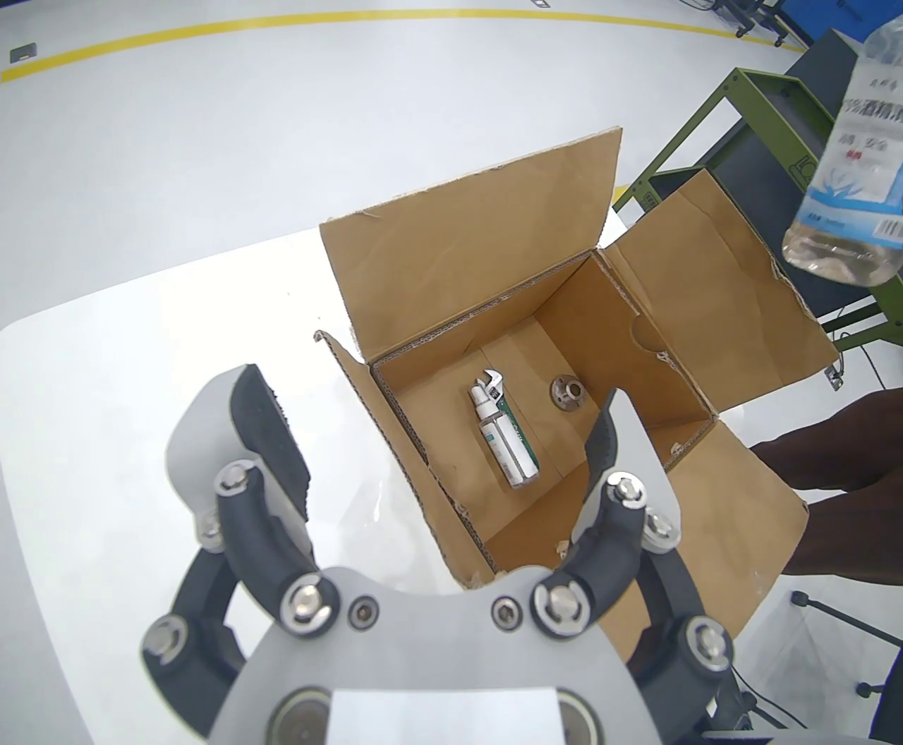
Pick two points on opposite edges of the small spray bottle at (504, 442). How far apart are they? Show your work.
Actual span: about 13.9 cm
Opposite edges: (472, 386), (527, 482)
Span in pixels = sqrt((527 - 472)^2 + (482 - 386)^2) = 111 px
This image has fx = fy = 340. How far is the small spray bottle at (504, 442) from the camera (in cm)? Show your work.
Distance = focal length * actual span / span in pixels = 340 * 13.9 / 111 = 42.6 cm
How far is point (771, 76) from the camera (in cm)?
73.9
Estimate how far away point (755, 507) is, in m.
0.301
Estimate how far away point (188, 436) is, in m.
0.081
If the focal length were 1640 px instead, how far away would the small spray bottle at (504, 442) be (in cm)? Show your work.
Distance = focal length * actual span / span in pixels = 1640 * 13.9 / 111 = 205.4 cm
